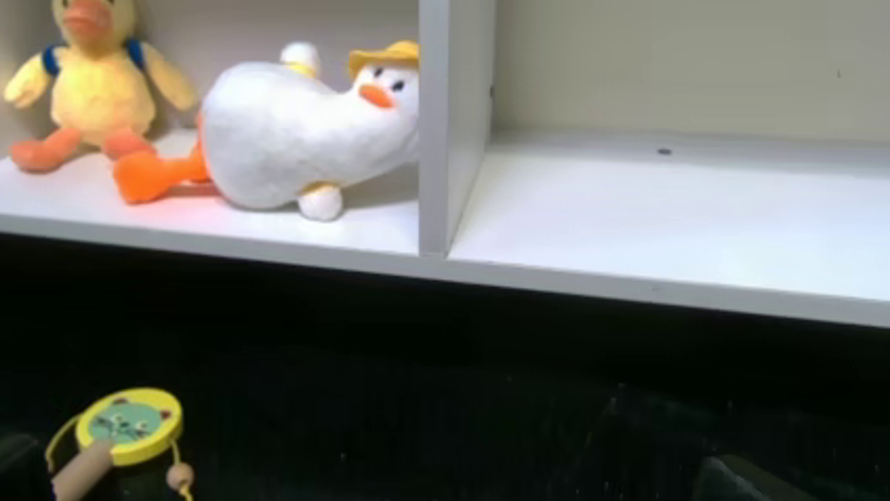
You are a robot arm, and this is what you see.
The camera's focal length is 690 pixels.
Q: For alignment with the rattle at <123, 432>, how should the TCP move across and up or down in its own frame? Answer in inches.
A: left: 5.0 and down: 6.3
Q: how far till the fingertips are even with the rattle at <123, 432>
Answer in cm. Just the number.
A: 17.1
